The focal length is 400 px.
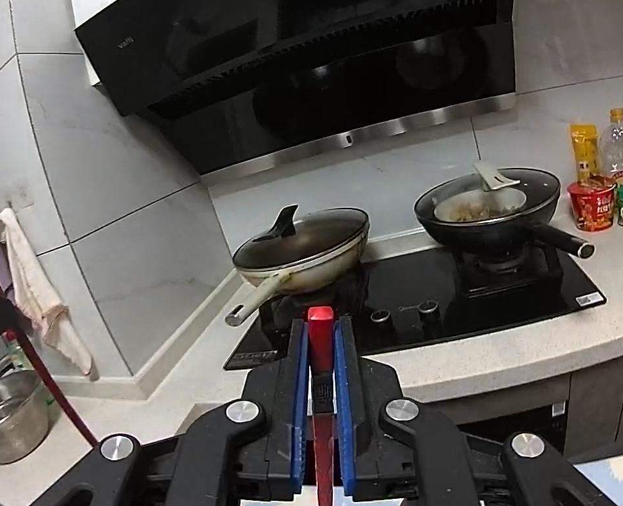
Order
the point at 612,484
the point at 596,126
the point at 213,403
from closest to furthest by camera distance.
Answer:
1. the point at 612,484
2. the point at 213,403
3. the point at 596,126

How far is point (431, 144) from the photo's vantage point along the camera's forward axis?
101.8cm

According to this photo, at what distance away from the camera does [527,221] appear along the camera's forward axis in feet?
2.09

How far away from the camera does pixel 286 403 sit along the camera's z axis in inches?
3.40

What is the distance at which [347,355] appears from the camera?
10.1 centimetres

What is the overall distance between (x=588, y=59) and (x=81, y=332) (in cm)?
142.5

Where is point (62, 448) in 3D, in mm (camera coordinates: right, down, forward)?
(-509, 405, 642)

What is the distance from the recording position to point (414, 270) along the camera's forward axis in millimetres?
981

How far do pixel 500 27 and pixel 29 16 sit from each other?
100.9cm

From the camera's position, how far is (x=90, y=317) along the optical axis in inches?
28.69

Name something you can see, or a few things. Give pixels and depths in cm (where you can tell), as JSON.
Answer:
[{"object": "stove", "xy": [451, 304], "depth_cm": 77.0}, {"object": "red chopstick", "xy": [321, 459]}]

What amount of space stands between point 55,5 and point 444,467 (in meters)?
1.02

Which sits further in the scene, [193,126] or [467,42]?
[193,126]

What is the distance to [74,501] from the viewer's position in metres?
0.05

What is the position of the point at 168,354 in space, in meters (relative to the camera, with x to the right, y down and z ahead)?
(-0.325, 0.234, 0.867)

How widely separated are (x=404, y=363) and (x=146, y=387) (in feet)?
1.73

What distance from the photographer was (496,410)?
1.960 ft

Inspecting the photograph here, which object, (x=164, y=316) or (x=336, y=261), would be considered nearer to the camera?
(x=336, y=261)
